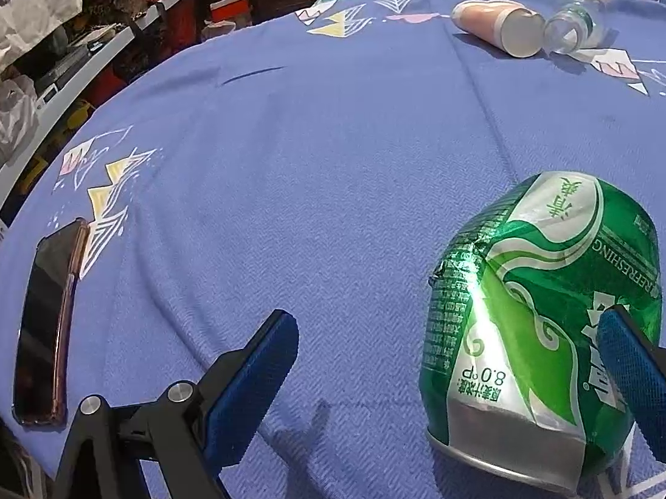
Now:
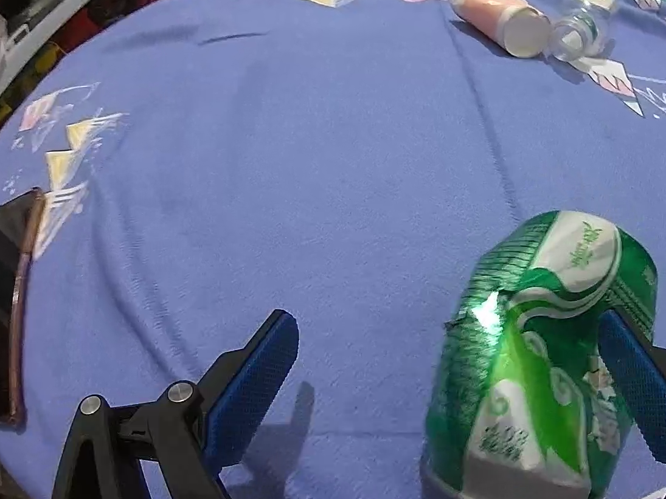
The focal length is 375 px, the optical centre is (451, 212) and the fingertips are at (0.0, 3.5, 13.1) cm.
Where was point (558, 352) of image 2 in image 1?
[544, 302]
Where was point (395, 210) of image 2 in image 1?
[403, 206]
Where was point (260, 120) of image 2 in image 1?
[280, 142]
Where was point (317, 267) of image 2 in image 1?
[331, 260]
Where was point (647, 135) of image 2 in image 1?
[653, 112]
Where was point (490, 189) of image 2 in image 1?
[493, 178]
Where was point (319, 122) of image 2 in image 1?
[334, 138]
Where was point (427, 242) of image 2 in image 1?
[431, 231]
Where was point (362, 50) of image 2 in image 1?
[371, 72]
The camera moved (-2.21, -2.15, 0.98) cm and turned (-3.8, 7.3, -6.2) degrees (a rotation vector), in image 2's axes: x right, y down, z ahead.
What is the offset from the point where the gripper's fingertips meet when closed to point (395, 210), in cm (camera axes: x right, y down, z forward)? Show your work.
Match in image 1: (403, 206)
Lens distortion: small
Corrected for the turn = (403, 206) rotated by (3.8, -7.3, 6.2) degrees = (355, 173)
Shift in x = 355 − 395 = -40 px
Pixels from centre = 355 − 451 = -96 px
Depth = (focal length × move right − pixels from centre × move ahead) / shift = (375 × (-2.21) − (-96) × 0.98) / (-40) = (-828.75 − (-94.08)) / (-40) = -734.67 / (-40) = 18.4 cm
Right of the camera = (x − centre x) × depth / focal length = (395 − 451) × 18.4 / 375 = -2.7 cm
Down from the camera = (y − centre y) × depth / focal length = (210 − 212) × 18.4 / 375 = -0.1 cm
From the fingertips = (right, down, depth) − fingertips = (-2.7, -0.1, 18.4) − (0.0, 3.5, 13.1) = (-2.7, -3.6, 5.3) cm
Would closing now pinch that exact spot? no
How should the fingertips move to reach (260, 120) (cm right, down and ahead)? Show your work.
Match in image 1: (280, 142)
Lens distortion: too large to triangulate
Depth ≈ 21.8 cm
Right of the camera ≈ -12.5 cm
Down from the camera ≈ -6.1 cm
From the fingertips = (right, down, depth) − fingertips = (-12.5, -6.1, 21.8) − (0.0, 3.5, 13.1) = (-12.5, -9.6, 8.7) cm
Would closing now pinch that exact spot? no
